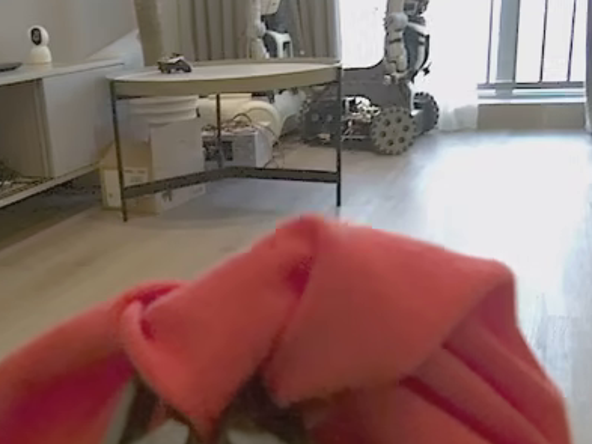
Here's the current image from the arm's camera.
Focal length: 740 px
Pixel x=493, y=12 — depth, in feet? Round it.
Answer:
12 ft, roughly.
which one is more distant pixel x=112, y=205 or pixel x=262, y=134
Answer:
Pixel x=262, y=134 is further.
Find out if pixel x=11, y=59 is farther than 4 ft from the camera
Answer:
Yes
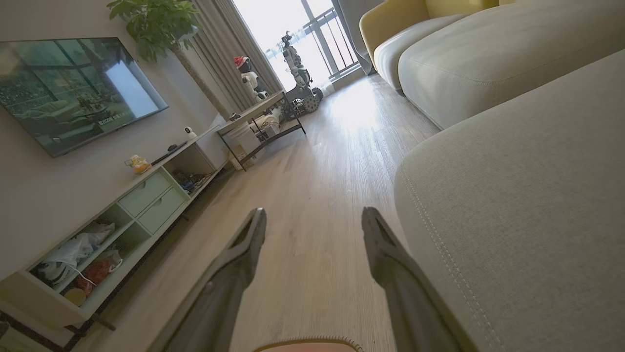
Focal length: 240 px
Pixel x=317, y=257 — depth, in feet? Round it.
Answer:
3 ft, roughly.
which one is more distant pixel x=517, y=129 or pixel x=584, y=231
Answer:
Pixel x=517, y=129 is further.
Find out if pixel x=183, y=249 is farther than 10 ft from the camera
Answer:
No
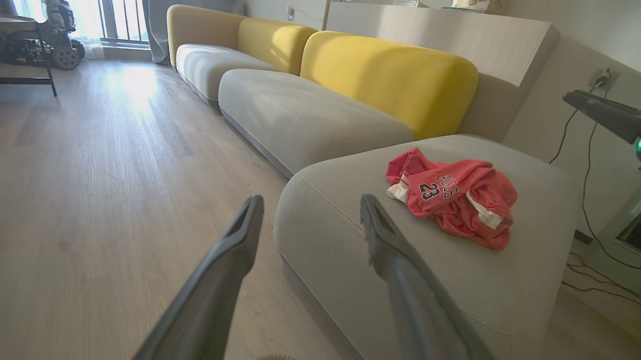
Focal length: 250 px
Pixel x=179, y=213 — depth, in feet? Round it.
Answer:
3 ft, roughly.
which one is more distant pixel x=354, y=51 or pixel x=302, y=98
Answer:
Pixel x=354, y=51 is further.
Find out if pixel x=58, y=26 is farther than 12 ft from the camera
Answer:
No
